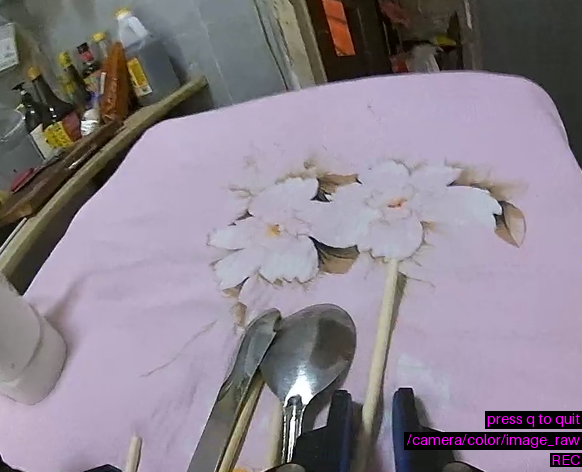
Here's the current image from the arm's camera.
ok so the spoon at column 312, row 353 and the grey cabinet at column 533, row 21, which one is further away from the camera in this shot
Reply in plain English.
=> It's the grey cabinet.
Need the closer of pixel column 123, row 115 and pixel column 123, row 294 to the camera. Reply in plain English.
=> Pixel column 123, row 294 is nearer.
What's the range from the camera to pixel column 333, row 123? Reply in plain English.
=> It's roughly 31.2 cm from the lens.
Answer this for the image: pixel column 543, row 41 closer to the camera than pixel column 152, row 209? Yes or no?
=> no
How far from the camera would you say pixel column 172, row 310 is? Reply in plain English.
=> Depth: 19.7 cm.
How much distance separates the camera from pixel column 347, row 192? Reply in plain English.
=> Its depth is about 22.5 cm.
